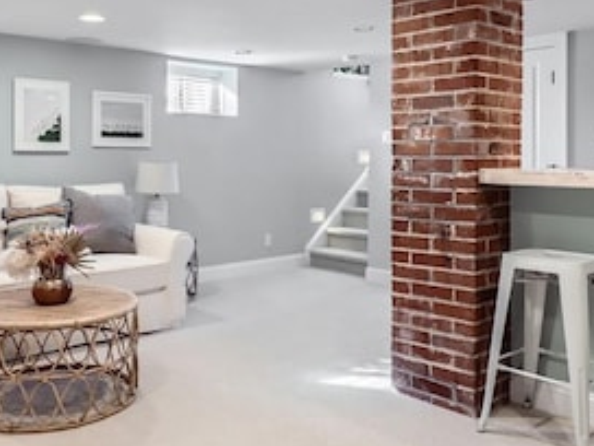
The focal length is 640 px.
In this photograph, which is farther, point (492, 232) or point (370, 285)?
point (370, 285)

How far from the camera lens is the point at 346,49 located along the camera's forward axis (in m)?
5.44

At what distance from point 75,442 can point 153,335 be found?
161cm

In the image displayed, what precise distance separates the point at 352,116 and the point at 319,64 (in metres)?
1.31

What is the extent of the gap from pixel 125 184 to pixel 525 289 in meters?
3.50

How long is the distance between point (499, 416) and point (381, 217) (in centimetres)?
303

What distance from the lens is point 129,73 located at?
541 cm

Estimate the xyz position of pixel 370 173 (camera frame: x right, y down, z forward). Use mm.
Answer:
(662, -491, 6163)

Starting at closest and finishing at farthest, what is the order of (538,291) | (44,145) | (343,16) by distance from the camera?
1. (538,291)
2. (343,16)
3. (44,145)

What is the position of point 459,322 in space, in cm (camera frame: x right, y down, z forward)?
(74, 45, 320)

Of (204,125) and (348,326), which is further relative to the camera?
(204,125)

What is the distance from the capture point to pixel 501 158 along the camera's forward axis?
129 inches

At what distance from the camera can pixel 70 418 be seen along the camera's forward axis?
289 centimetres

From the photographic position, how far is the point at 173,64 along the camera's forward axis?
19.4 ft

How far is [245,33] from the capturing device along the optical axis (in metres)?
4.70

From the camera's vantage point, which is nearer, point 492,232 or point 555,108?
point 492,232

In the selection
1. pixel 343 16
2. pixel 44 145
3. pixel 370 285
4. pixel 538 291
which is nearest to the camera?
pixel 538 291

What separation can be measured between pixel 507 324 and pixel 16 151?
3649 millimetres

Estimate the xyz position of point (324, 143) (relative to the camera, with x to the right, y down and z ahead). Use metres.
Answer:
(0.28, -0.93, 7.30)

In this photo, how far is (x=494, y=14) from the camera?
3133 millimetres

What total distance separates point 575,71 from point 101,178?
154 inches

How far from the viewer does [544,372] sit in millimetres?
3276

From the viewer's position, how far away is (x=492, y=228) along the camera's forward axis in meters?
3.23
